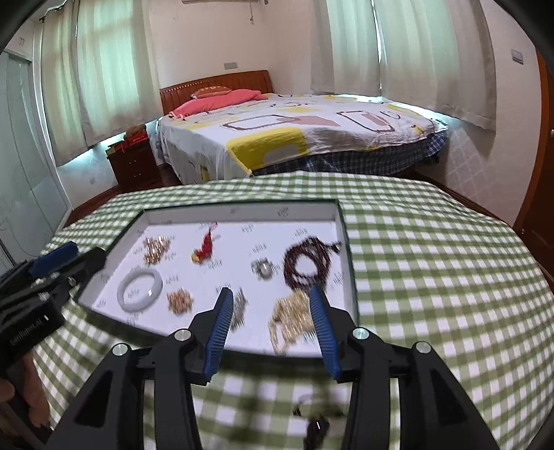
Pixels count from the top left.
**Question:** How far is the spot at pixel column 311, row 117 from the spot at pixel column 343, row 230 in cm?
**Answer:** 65.7

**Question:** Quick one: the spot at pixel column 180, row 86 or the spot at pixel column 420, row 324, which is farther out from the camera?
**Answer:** spot at pixel column 180, row 86

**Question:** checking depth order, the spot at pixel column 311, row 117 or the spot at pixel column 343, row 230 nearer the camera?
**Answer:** spot at pixel column 343, row 230

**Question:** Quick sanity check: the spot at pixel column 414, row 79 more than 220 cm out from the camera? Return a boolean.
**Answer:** False

